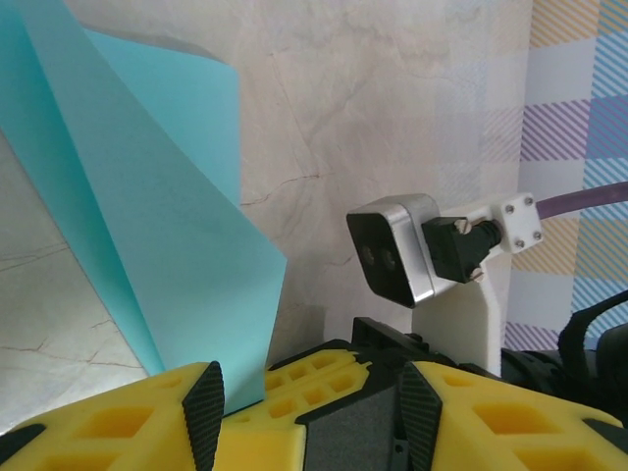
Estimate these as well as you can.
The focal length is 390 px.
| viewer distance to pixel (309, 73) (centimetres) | 17.8 |
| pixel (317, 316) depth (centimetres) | 19.8 |
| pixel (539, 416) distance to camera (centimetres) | 6.5 |
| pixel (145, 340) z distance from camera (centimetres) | 12.5 |
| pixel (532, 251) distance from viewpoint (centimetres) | 60.7 |
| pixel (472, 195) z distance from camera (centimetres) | 38.9 |
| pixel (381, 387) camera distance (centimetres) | 13.4 |
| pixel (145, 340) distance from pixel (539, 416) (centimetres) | 11.1 |
